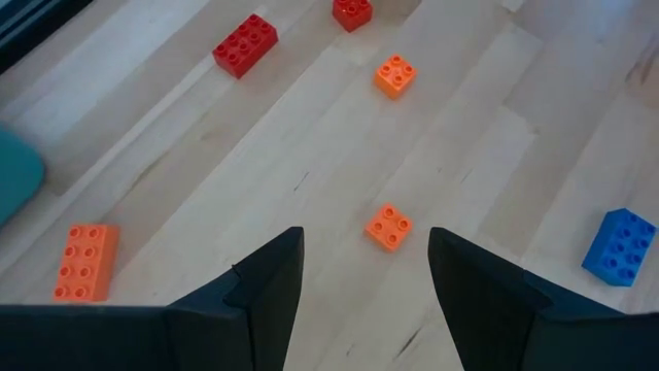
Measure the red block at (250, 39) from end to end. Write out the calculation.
Actual size ≈ 6.6 cm
Edge pixels: (223, 67), (268, 23)
Apparent size = √((268 - 223)² + (67 - 23)²) = 63 px
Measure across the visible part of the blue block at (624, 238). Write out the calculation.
Actual size ≈ 6.7 cm
Edge pixels: (603, 281), (636, 215)
Apparent size = √((636 - 603)² + (281 - 215)²) = 74 px
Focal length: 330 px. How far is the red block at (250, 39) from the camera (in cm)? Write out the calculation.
Distance from the camera = focal length × actual size / apparent size = 330 × 6.6 / 63 = 34.6 cm
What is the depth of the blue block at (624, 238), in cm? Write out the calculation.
Distance from the camera = focal length × actual size / apparent size = 330 × 6.7 / 74 = 29.9 cm
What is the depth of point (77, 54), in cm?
34.9
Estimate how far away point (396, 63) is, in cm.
33.5
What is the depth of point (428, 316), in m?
0.29
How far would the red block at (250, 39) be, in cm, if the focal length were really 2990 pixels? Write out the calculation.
Distance from the camera = focal length × actual size / apparent size = 2990 × 6.6 / 63 = 313.2 cm
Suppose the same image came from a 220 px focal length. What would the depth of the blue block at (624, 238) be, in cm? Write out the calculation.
Distance from the camera = focal length × actual size / apparent size = 220 × 6.7 / 74 = 19.9 cm
